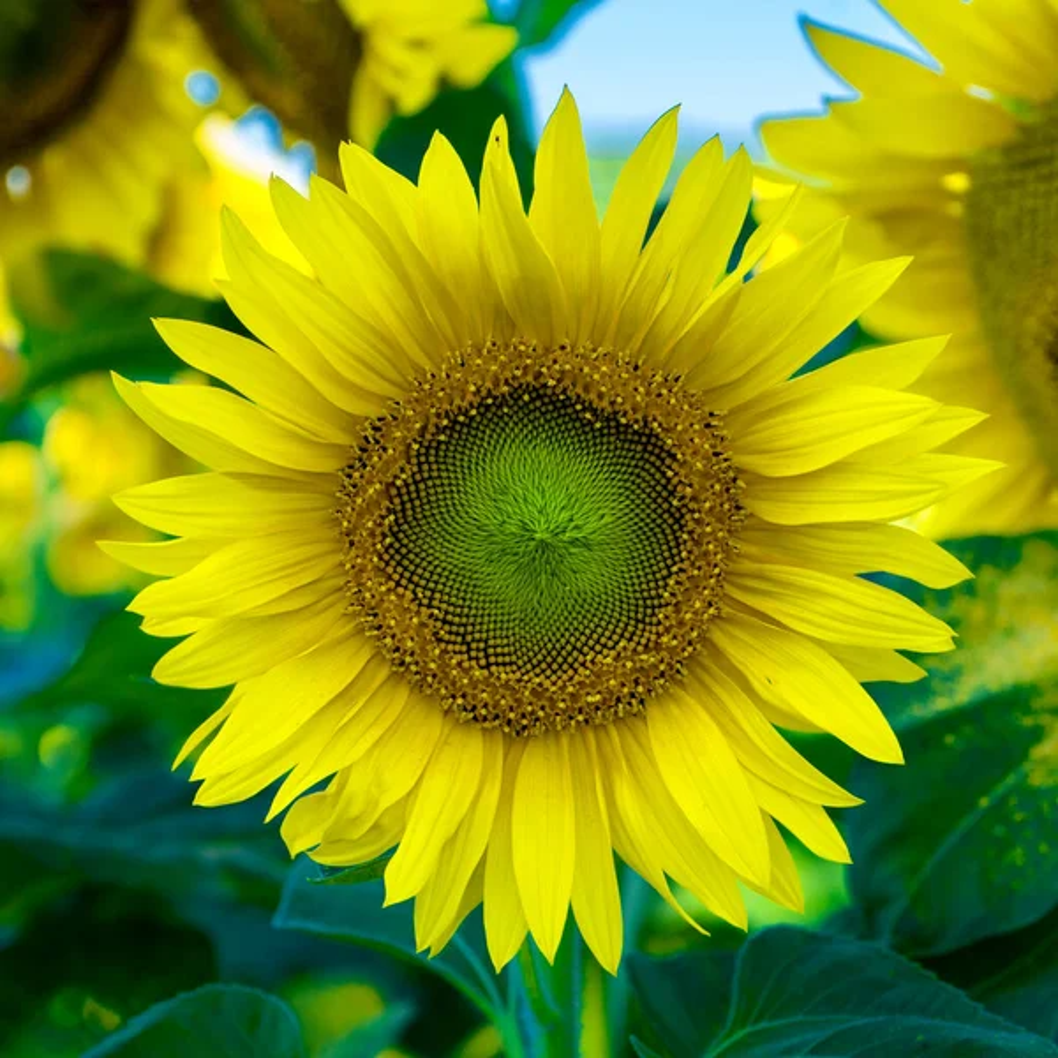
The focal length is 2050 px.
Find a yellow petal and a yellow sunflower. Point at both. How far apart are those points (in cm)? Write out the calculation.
Yellow petal: pixel (568, 214), depth ≈ 40.5 cm
Yellow sunflower: pixel (540, 538), depth ≈ 43.8 cm
Difference in the image plane ≈ 6.4 cm
Depth difference = 43.8 - 40.5 = 3.3 cm
Straight-line distance = sqrt(difference in the image plane^2 + depth difference^2) = sqrt(6.4^2 + 3.3^2) = 7.2 cm
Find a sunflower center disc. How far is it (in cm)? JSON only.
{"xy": [540, 533], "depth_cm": 43.9}
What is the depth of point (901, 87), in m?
0.509
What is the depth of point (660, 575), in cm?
45.0
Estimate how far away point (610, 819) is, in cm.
44.2
